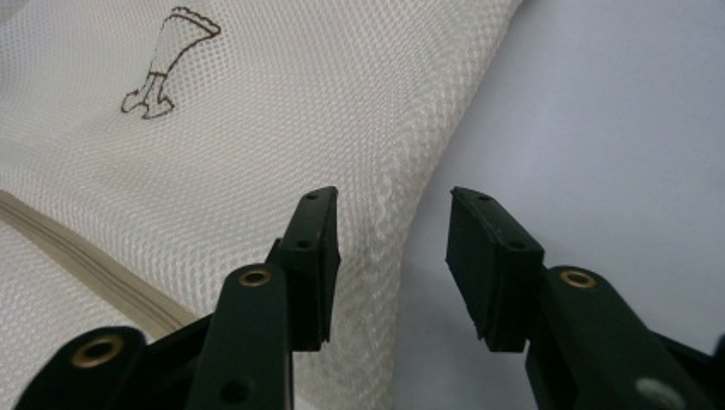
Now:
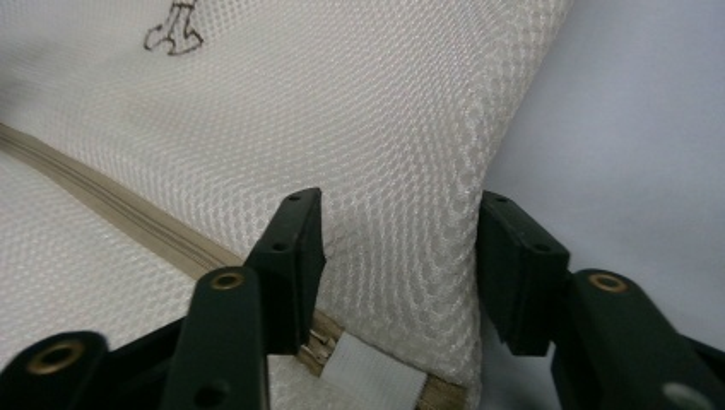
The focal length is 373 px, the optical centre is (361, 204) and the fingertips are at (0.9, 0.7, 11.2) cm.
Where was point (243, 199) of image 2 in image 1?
[200, 260]
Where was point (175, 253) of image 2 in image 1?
[129, 306]
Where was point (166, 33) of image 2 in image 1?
[142, 98]
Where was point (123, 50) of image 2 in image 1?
[102, 112]
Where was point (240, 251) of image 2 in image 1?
[194, 310]
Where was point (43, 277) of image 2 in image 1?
[6, 330]
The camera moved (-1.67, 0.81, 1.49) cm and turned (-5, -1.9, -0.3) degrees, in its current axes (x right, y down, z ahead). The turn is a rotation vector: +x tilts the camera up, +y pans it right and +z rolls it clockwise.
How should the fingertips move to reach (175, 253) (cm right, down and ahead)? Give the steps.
Match in image 1: (129, 306)
Lens distortion: small
With the camera's turn undone = (129, 306) rotated by (5, 1.9, 0.3) degrees = (150, 269)
Parallax in x = 150 - 175 = -25 px
Pixels from centre = 150 - 361 = -211 px
Depth = (focal length × move right - pixels from centre × move ahead) / parallax = (373 × (-1.67) - (-211) × 1.49) / (-25) = (-622.91 - (-314.39)) / (-25) = -308.52 / (-25) = 12.3 cm
Right of the camera = (x - centre x) × depth / focal length = (175 - 361) × 12.3 / 373 = -6.1 cm
Down from the camera = (y - centre y) × depth / focal length = (253 - 204) × 12.3 / 373 = 1.6 cm
Offset = (right, down, depth) - fingertips = (-6.1, 1.6, 12.3) - (0.9, 0.7, 11.2) = (-7.0, 0.9, 1.1) cm
Is that point where the fingertips would close? no
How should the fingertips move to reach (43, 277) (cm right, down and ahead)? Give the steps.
Match in image 1: (6, 330)
Lens distortion: small, but the parallax is too slight for a reliable depth
Estimated depth ≈ 14.7 cm
Right of the camera ≈ -12.7 cm
Down from the camera ≈ 2.9 cm
Offset = (right, down, depth) - fingertips = (-12.7, 2.9, 14.7) - (0.9, 0.7, 11.2) = (-13.6, 2.2, 3.5) cm
Is that point where the fingertips would close? no
